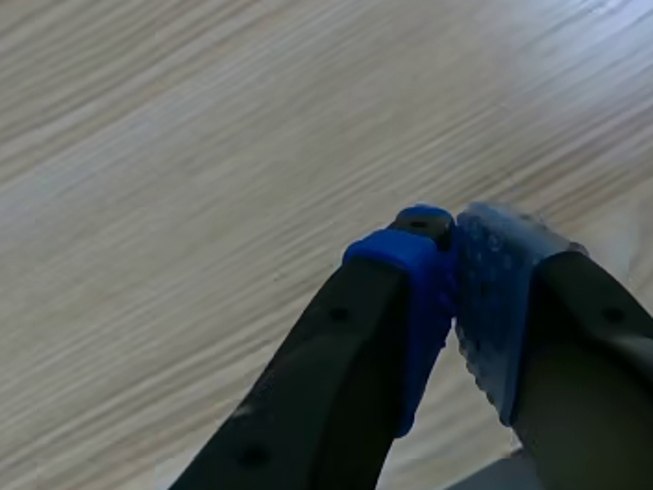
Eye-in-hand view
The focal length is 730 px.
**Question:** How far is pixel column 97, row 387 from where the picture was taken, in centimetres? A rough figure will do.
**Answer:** 19

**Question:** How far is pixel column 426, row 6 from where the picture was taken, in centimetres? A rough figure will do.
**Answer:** 18

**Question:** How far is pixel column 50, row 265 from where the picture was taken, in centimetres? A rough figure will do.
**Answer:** 20

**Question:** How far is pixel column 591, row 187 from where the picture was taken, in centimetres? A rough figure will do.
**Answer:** 16

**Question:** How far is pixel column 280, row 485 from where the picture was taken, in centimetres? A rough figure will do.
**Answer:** 6

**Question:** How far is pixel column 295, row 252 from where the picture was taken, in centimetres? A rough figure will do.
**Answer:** 18

